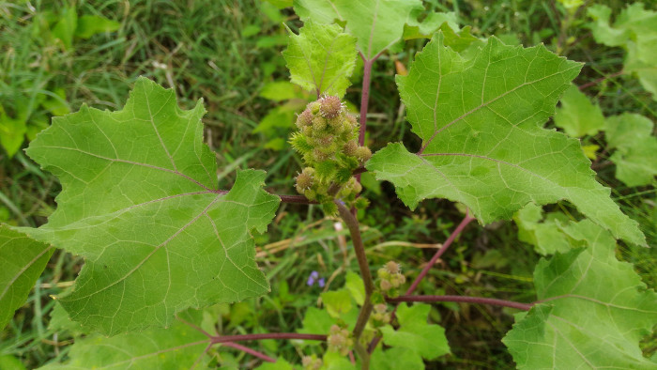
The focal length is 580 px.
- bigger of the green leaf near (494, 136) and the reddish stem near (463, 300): The green leaf
